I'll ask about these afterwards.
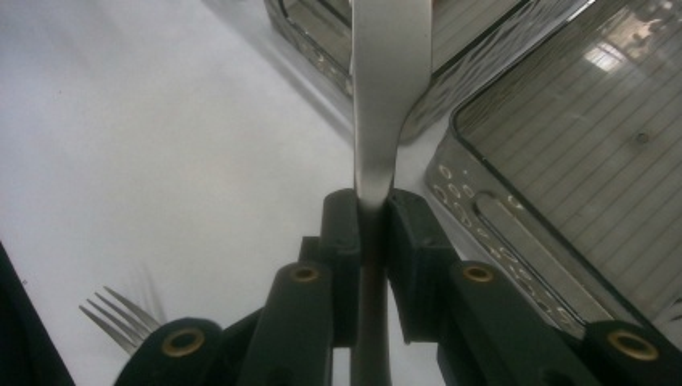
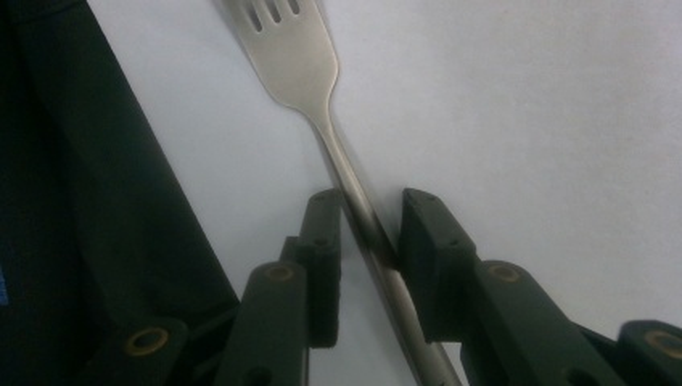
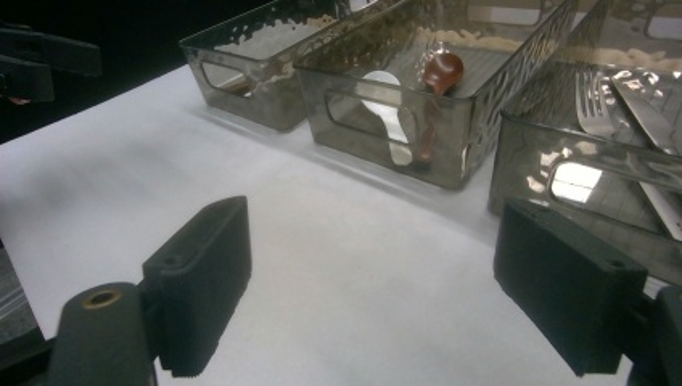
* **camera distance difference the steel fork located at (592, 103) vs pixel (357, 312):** 10.9 cm
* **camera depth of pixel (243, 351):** 19.3 cm
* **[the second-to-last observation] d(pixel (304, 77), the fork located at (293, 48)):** 0.9 cm
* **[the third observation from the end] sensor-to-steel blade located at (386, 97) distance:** 7.9 cm
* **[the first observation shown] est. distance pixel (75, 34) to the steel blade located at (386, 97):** 32.3 cm
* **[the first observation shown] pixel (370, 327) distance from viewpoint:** 9.4 cm
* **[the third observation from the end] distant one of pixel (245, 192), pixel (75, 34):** Pixel (75, 34)
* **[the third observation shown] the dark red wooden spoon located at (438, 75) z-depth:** 35.5 cm
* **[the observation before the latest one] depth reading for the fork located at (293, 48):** 10.3 cm
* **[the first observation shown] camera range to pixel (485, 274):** 6.6 cm
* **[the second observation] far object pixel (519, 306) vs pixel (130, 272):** Pixel (130, 272)
